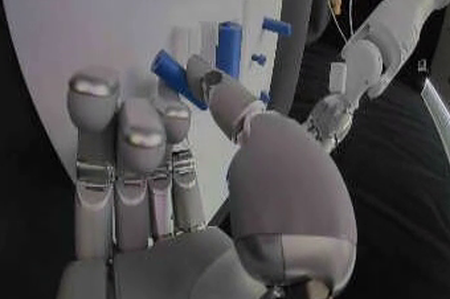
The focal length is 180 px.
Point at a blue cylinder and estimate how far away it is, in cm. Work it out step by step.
Position in the image: (229, 33)
Endpoints: (216, 48), (240, 50)
Size in the image = √((240 − 216)² + (50 − 48)²) = 24 px
Real size ≈ 2.3 cm
Distance = focal length × real size ÷ size in the image = 180 × 2.3 ÷ 24 = 17.2 cm
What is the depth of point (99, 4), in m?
0.09
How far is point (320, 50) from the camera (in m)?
1.87
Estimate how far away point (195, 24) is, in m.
0.15
